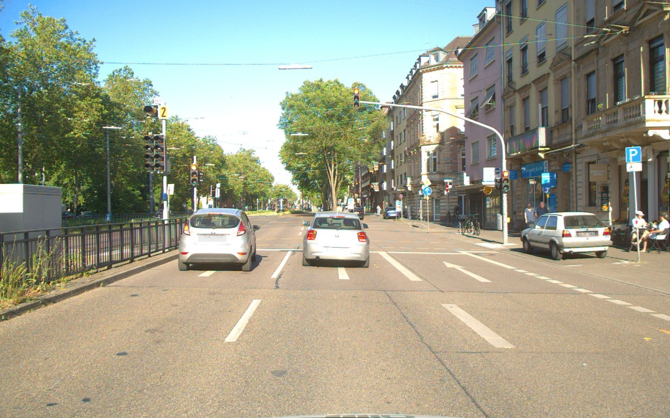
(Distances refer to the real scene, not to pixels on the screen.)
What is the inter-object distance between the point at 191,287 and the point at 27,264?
109 inches

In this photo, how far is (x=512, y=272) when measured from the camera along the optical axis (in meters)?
14.4

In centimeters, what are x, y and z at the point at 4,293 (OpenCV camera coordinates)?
(-474, 119, 795)

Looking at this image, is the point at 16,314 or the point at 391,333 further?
the point at 16,314

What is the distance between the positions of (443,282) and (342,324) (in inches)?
209

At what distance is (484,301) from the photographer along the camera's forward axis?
32.1 ft

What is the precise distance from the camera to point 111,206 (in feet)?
212

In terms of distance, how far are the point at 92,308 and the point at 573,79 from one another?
76.9ft

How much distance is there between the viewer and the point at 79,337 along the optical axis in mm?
6422

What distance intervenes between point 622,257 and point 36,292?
1617 cm

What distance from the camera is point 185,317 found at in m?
7.72

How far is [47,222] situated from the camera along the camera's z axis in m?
10.2

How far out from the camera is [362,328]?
7.29m

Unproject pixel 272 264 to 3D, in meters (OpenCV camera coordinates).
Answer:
(-1.84, 1.51, 15.13)

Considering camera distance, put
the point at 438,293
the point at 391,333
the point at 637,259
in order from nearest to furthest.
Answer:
the point at 391,333 < the point at 438,293 < the point at 637,259

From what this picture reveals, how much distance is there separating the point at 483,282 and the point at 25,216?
29.5 ft

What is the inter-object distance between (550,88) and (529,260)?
1335cm

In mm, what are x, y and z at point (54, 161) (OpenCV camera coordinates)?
(-28789, -4217, 56668)

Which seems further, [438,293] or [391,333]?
[438,293]

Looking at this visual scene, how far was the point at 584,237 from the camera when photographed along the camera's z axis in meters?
17.2

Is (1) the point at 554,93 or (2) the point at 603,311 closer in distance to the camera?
(2) the point at 603,311

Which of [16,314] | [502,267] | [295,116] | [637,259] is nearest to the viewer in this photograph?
[16,314]

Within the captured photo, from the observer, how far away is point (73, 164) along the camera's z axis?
179 feet
